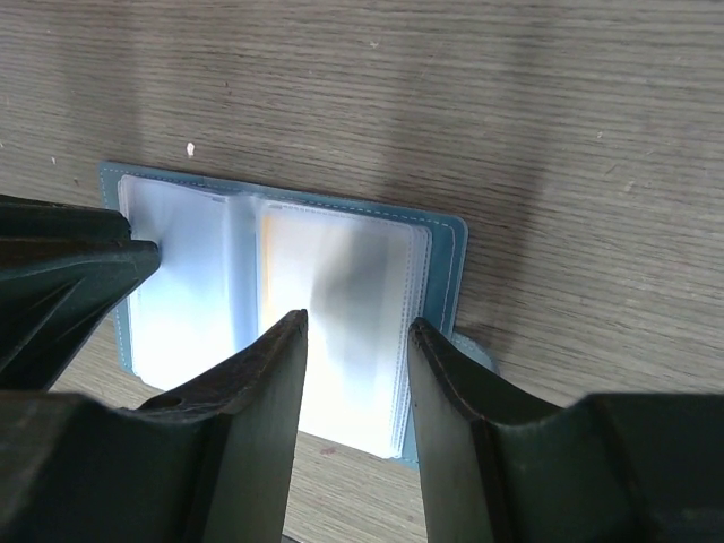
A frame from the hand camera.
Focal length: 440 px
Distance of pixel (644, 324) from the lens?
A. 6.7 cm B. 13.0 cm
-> B
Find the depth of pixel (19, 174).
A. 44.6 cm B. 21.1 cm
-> B
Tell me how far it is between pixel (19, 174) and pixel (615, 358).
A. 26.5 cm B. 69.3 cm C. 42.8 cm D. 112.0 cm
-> A
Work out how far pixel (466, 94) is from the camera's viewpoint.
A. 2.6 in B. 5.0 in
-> B
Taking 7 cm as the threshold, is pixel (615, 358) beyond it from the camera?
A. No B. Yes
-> B
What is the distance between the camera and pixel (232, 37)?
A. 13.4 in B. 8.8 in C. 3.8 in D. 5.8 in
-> D
